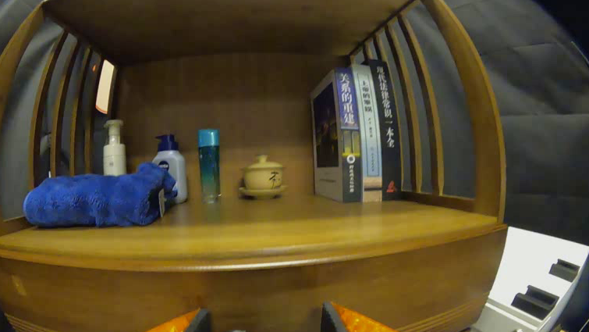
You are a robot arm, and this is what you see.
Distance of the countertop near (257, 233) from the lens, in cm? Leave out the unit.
19.5
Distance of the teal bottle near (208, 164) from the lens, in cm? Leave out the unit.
42.4
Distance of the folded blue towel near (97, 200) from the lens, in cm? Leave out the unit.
19.4
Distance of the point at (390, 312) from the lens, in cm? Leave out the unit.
16.3
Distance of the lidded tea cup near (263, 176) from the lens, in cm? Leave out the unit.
43.3
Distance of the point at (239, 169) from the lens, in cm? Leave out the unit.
50.7
